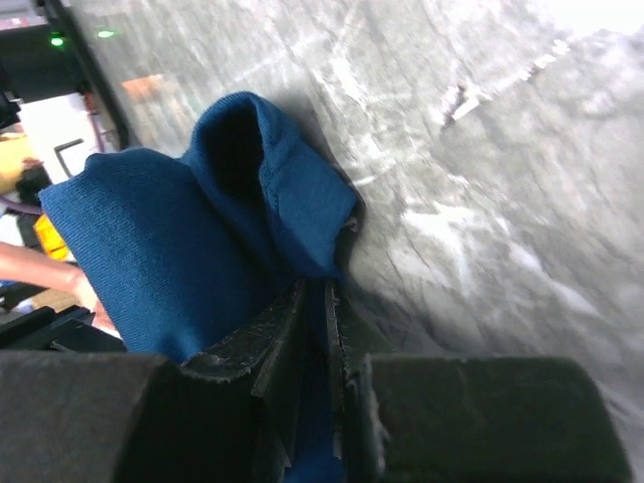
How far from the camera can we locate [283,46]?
0.374ft

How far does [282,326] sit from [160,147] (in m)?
0.249

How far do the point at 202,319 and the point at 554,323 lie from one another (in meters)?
0.096

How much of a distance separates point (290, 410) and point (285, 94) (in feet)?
0.306

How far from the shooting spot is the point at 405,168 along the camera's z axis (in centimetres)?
9.5

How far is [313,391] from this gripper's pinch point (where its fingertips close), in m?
0.037

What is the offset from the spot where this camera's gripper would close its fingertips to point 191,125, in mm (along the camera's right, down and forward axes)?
(-69, -80, 63)

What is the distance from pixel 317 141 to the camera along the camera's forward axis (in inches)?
4.74

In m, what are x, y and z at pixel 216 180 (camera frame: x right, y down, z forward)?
(-0.039, -0.020, 0.136)

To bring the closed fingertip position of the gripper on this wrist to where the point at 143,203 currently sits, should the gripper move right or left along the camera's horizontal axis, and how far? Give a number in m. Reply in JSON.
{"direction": "left", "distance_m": 0.054}

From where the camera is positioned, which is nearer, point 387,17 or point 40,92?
point 387,17

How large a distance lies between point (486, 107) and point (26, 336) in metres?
0.160

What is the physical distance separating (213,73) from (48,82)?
30.6 centimetres

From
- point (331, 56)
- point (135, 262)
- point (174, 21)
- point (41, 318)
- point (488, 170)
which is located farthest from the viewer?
point (174, 21)

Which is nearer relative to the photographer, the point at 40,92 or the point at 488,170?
the point at 488,170

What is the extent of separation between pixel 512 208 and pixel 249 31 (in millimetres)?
99

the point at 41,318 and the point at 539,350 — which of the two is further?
the point at 41,318

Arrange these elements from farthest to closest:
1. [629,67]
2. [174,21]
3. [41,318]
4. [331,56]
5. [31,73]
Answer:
1. [31,73]
2. [174,21]
3. [41,318]
4. [331,56]
5. [629,67]

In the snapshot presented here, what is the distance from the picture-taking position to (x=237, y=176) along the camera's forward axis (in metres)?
0.142

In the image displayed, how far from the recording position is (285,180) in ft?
0.392

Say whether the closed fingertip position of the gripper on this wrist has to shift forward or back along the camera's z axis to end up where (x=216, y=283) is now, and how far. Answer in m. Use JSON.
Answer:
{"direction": "back", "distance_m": 0.020}

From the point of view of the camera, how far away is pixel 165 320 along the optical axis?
0.395ft

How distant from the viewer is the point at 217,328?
0.125 metres

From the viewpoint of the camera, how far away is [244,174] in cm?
14.3

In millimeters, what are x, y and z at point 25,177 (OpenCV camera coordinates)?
(-1705, -346, 2187)

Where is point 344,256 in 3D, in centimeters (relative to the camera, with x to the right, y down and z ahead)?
(0.5, 0.6, 13.7)

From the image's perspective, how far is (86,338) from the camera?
0.148 meters
